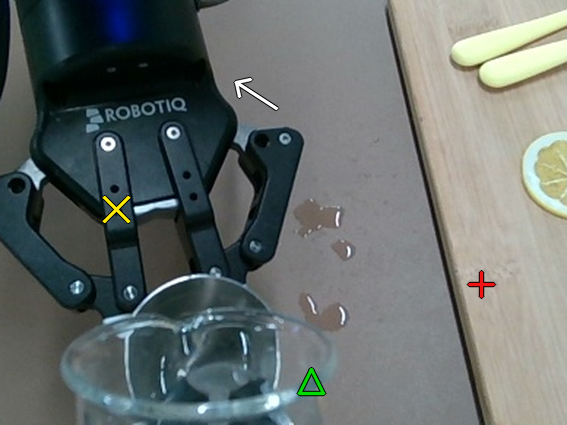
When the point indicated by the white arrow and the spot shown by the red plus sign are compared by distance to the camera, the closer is the spot shown by the red plus sign.
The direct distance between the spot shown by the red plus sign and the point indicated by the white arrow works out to 23.0 cm.
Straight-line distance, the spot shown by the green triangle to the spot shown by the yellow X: 11.0 cm.
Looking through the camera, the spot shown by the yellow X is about 20.4 cm away.
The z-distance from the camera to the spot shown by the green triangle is 12.6 cm.
